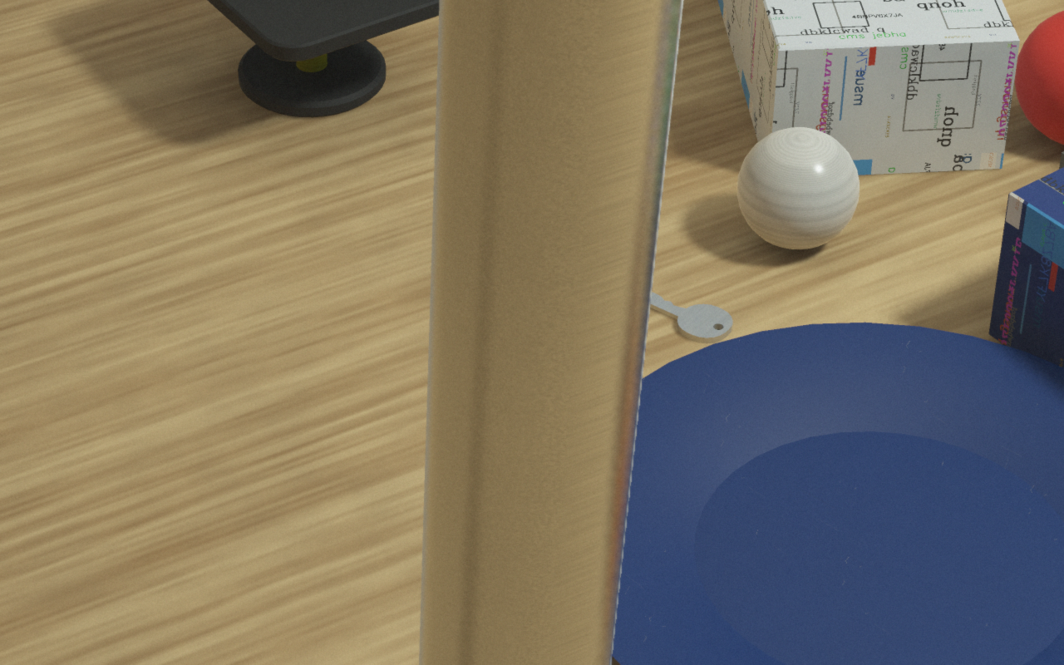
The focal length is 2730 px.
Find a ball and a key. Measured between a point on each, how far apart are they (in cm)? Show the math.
Ball: pixel (798, 188), depth ≈ 107.1 cm
Key: pixel (697, 320), depth ≈ 106.2 cm
Offset in the image plane ≈ 6.6 cm
Depth offset = 107.1 - 106.2 = 0.9 cm
Distance = √(offset in the image plane² + depth offset²) = √(6.6² + 0.9²) = 6.7 cm
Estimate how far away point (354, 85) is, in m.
1.183
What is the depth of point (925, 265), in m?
1.096
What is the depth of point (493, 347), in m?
0.492
